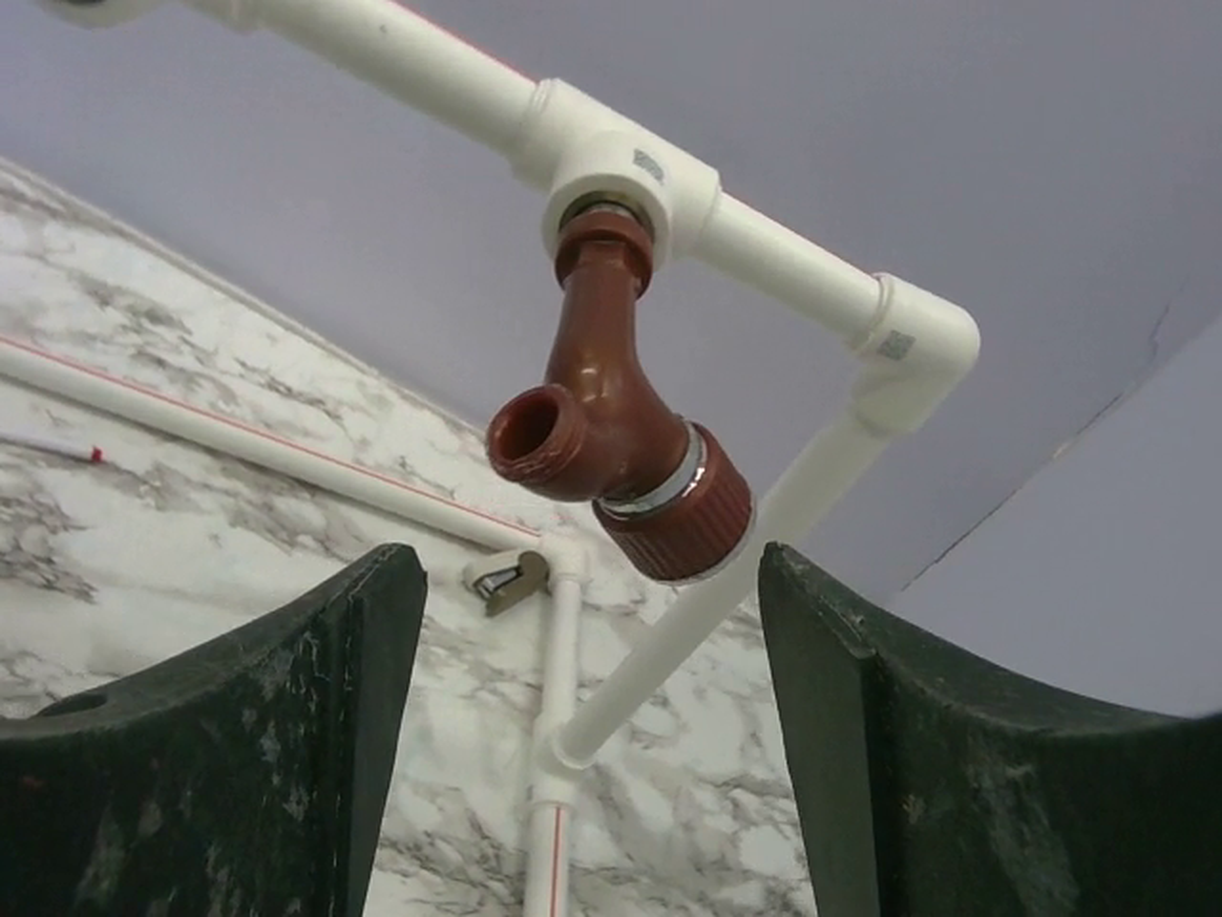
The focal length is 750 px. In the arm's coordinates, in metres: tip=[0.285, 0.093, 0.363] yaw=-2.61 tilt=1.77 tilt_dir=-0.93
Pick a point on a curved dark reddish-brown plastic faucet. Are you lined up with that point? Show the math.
Curved dark reddish-brown plastic faucet: pixel (608, 405)
Going straight down, the gripper lands: below the picture
Error right in the picture ≈ -0.007 m
Error up in the picture ≈ 0.022 m
Picture right, in the arm's axes = (cos(yaw), sin(yaw)) = (cos(-2.61), sin(-2.61)) = (-0.862, -0.507)
Picture up, in the arm's axes = (-sin(yaw), cos(yaw)) = (0.507, -0.862)
Move = error right * picture right + error up * picture up = -0.007 * (-0.862, -0.507) + 0.022 * (0.507, -0.862) = (0.017, -0.015) m
Target = tip + move = (0.285, 0.093) + (0.017, -0.015) = (0.302, 0.078) m
Distance to move = sqrt(0.017^2 + (-0.015)^2) = 0.023 m
Lined up (within 0.02 m)? 0.023 >= 0.02, so no
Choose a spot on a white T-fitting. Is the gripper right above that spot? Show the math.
White T-fitting: pixel (617, 163)
Going straight down, the gripper lands: below the picture
Error right in the picture ≈ -0.017 m
Error up in the picture ≈ 0.107 m
Picture right, in the arm's axes = (cos(yaw), sin(yaw)) = (cos(-2.61), sin(-2.61)) = (-0.862, -0.507)
Picture up, in the arm's axes = (-sin(yaw), cos(yaw)) = (0.507, -0.862)
Move = error right * picture right + error up * picture up = -0.017 * (-0.862, -0.507) + 0.107 * (0.507, -0.862) = (0.069, -0.084) m
Target = tip + move = (0.285, 0.093) + (0.069, -0.084) = (0.354, 0.009) m
Distance to move = sqrt(0.069^2 + (-0.084)^2) = 0.109 m
Lined up (within 0.02 m)? 0.109 >= 0.02, so no
